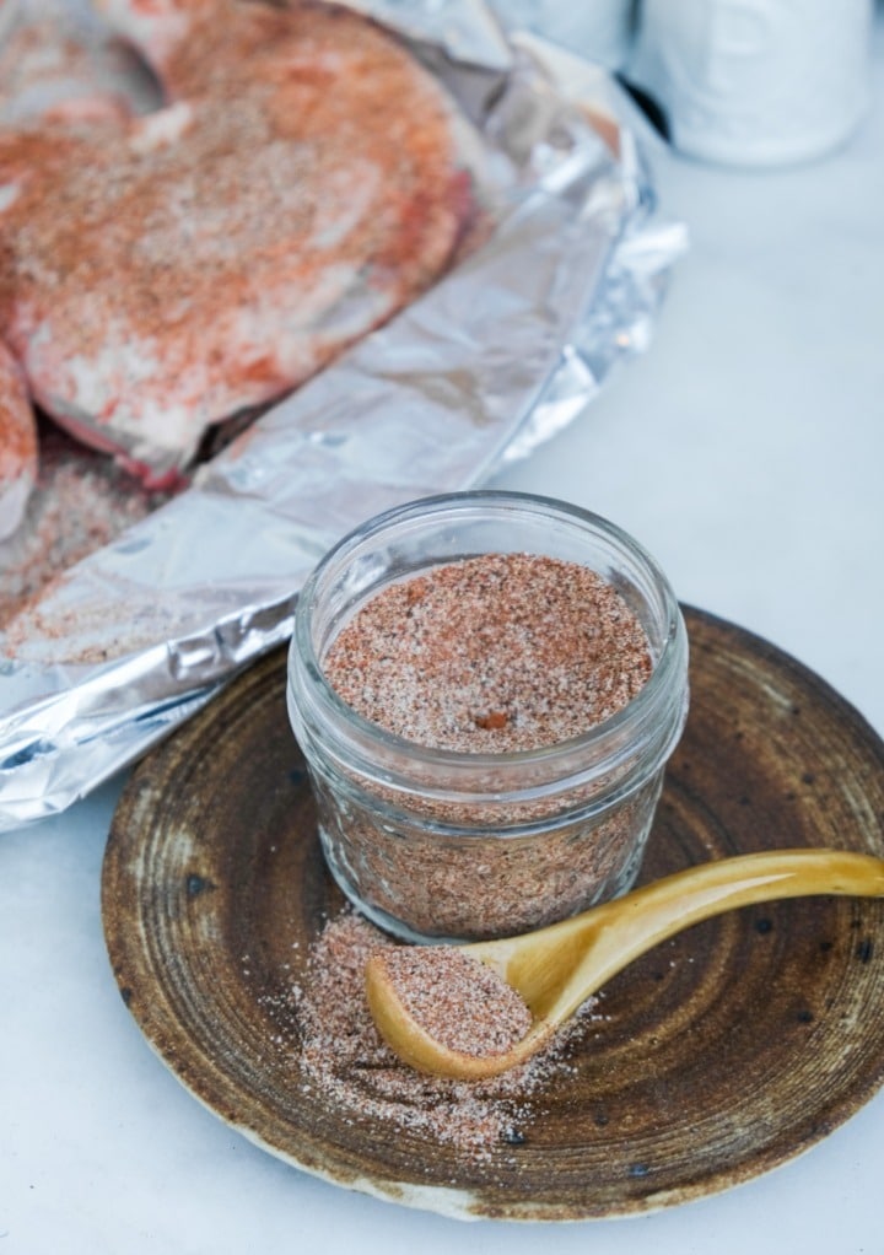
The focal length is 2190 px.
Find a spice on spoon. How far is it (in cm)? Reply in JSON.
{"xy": [458, 1000], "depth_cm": 39.5}
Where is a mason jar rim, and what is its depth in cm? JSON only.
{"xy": [465, 760], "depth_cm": 37.9}
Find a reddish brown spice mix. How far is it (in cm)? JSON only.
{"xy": [495, 703], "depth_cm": 41.7}
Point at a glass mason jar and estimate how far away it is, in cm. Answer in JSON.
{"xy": [464, 800], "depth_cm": 38.6}
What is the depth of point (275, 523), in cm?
48.9
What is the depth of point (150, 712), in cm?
45.0
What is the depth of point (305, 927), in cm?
42.3
